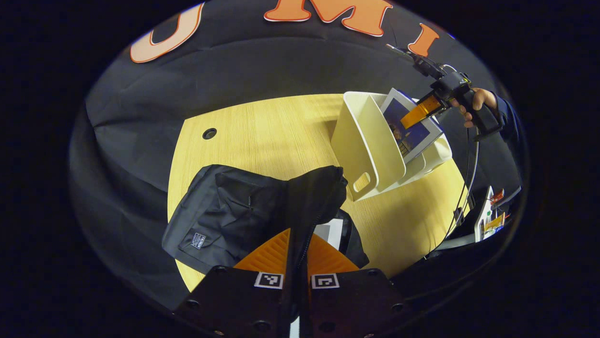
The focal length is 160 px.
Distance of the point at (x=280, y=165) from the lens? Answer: approximately 426 mm
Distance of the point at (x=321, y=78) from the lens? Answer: approximately 489 mm
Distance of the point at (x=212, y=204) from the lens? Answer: approximately 305 mm
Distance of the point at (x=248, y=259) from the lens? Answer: approximately 84 mm
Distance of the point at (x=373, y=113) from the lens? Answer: approximately 340 mm
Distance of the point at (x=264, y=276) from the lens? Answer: approximately 62 mm
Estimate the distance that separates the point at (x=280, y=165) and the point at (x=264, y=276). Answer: approximately 373 mm
